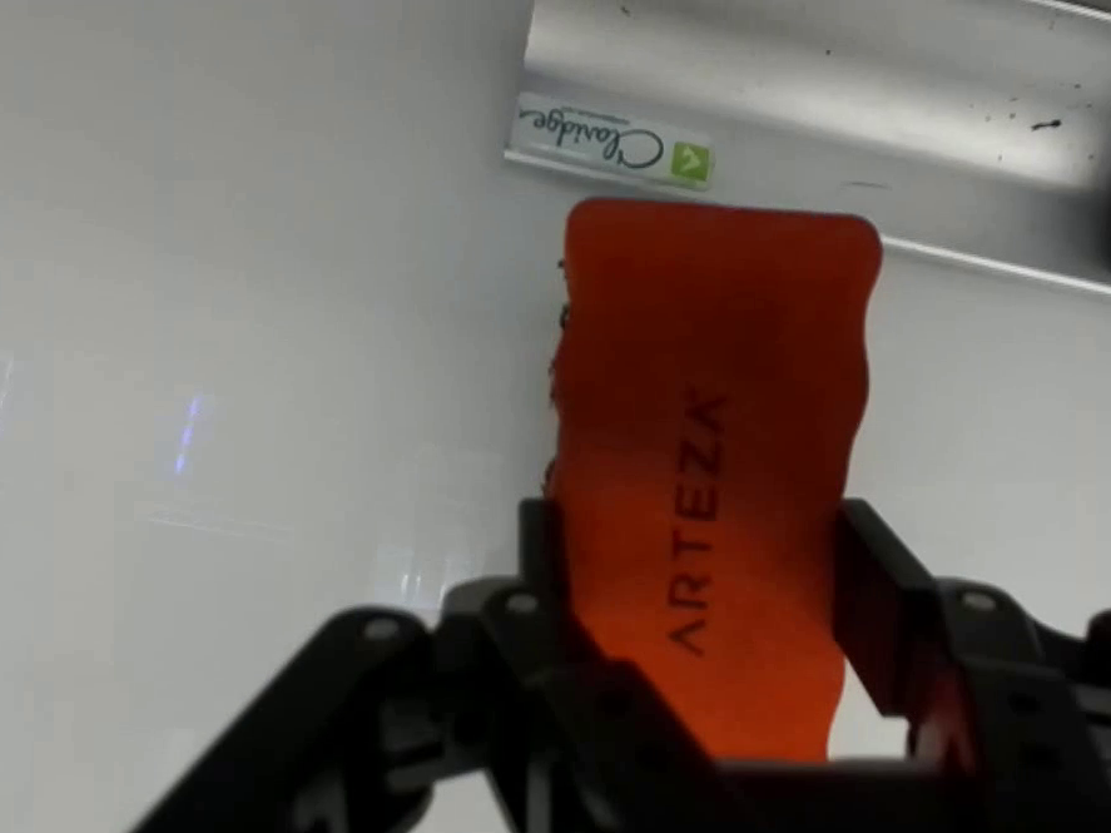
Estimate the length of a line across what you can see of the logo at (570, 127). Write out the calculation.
Real size ≈ 3.6 cm
Endpoints: (520, 112), (663, 155)
Size in the image = √((663 − 520)² + (155 − 112)²) = 149 px
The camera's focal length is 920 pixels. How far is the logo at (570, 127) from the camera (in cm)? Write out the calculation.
Depth = focal length × real size ÷ size in the image = 920 × 3.6 ÷ 149 = 22.2 cm
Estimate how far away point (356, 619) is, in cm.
11.8
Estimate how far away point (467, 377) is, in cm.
24.2
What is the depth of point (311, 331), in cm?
23.9
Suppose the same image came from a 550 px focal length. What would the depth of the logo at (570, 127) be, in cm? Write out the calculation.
Depth = focal length × real size ÷ size in the image = 550 × 3.6 ÷ 149 = 13.3 cm
